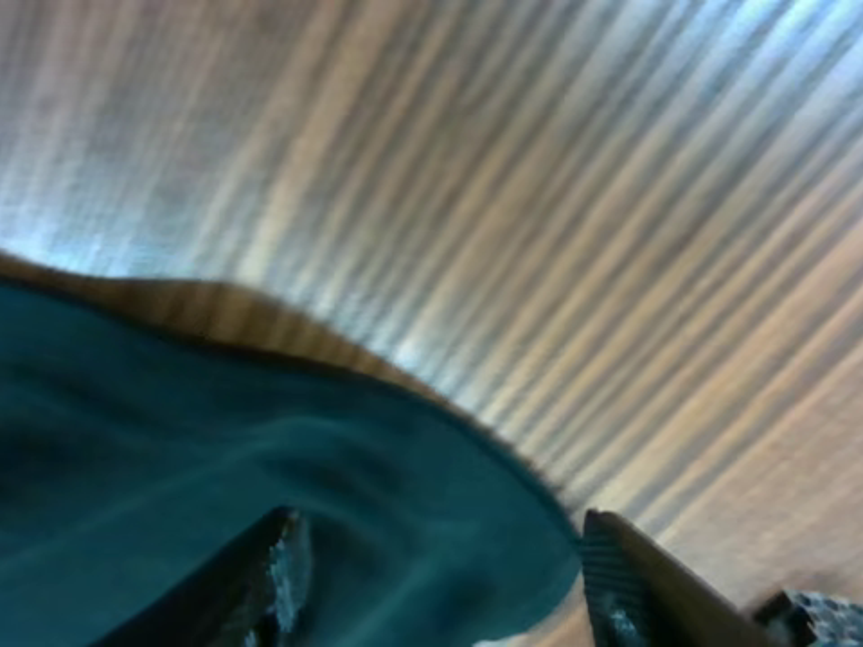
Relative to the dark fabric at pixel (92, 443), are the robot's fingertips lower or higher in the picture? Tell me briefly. The robot's fingertips are lower in the picture.
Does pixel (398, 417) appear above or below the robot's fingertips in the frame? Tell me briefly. Pixel (398, 417) appears above the robot's fingertips in the frame.
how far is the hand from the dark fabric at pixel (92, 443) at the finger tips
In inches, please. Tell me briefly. 2.7 inches in a straight line.
